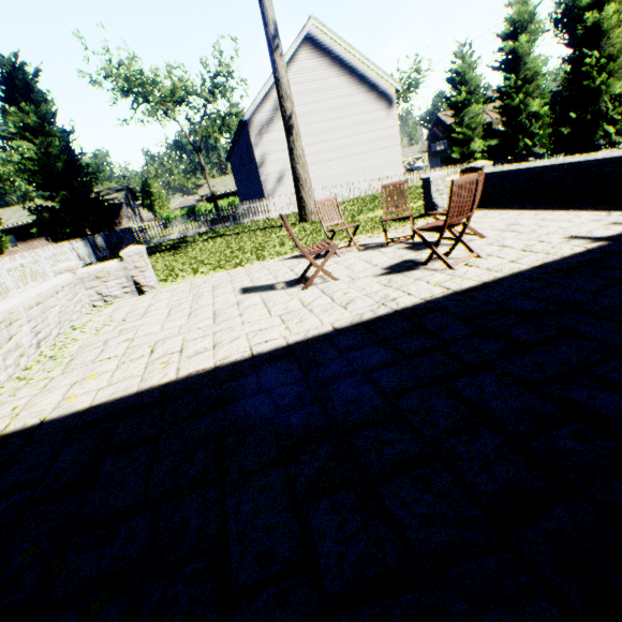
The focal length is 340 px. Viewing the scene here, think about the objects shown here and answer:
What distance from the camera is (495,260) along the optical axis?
4.62m

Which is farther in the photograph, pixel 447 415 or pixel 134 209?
pixel 134 209

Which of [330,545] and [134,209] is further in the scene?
[134,209]

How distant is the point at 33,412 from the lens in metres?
3.27

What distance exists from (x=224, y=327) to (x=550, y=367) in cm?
342

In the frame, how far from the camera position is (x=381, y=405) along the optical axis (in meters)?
2.29

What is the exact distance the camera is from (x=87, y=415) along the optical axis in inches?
118

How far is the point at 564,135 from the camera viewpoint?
69.9ft

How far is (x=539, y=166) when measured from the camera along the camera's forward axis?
7237mm

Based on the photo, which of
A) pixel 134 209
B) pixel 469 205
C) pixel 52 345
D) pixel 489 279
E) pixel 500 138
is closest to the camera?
pixel 489 279

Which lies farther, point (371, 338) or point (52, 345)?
point (52, 345)

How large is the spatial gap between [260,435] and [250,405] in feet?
1.27

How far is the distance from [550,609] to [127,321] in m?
6.07

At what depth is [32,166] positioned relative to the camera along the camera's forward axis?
2077 cm

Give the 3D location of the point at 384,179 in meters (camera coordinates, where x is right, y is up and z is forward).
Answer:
(5.26, 9.38, 24.88)

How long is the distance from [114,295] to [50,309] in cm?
167

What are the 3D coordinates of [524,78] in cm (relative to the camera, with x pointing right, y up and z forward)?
(1467, 1590, 2418)

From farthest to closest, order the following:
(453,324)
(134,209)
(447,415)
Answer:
1. (134,209)
2. (453,324)
3. (447,415)

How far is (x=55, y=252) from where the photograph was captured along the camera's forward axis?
1373cm

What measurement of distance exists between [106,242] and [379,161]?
18685 mm

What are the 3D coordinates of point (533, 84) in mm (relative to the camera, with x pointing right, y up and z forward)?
(15416, 15692, 24435)

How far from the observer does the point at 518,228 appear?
590 centimetres

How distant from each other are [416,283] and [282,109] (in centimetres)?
1152
